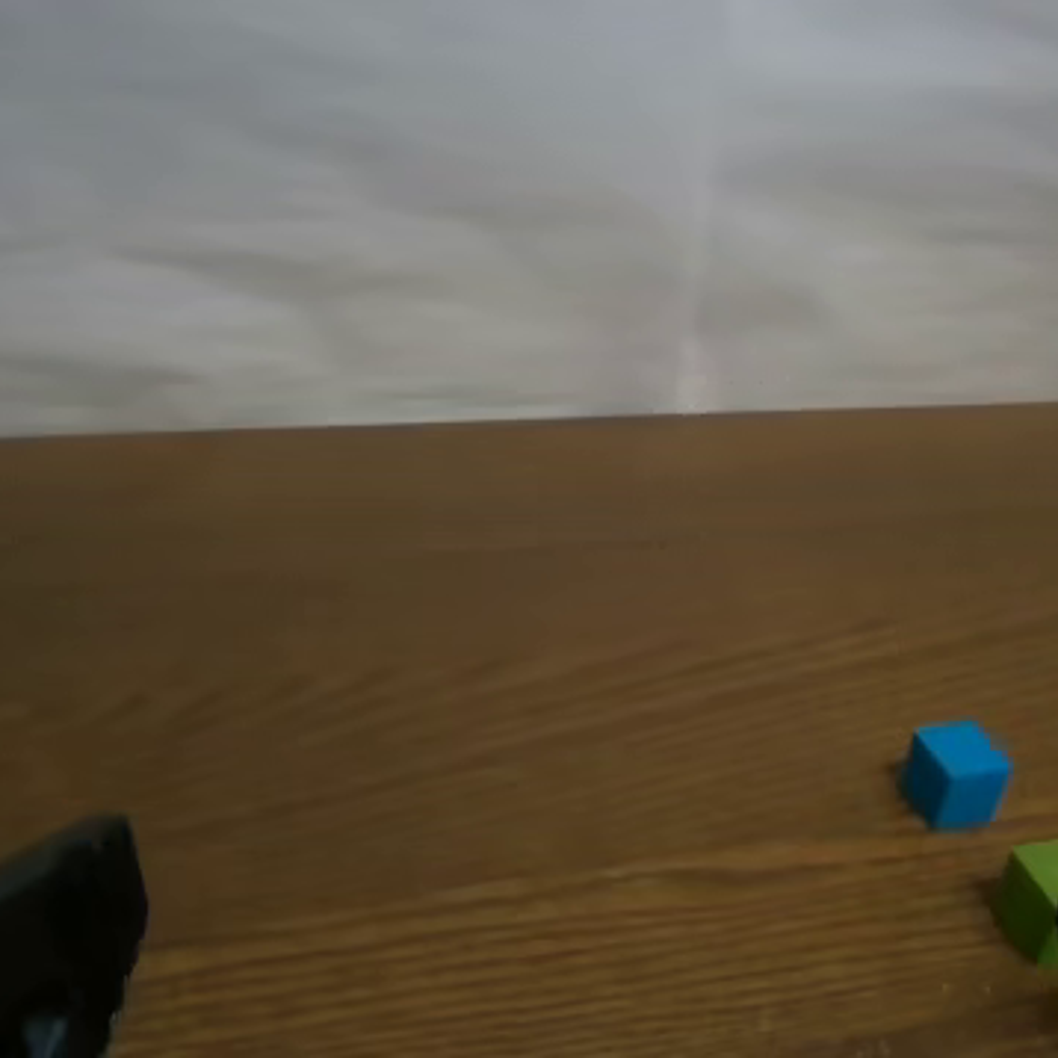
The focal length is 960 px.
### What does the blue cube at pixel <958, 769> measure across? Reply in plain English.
My estimate is 0.039 m.

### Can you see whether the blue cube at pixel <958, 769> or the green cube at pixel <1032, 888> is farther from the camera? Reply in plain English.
The blue cube.

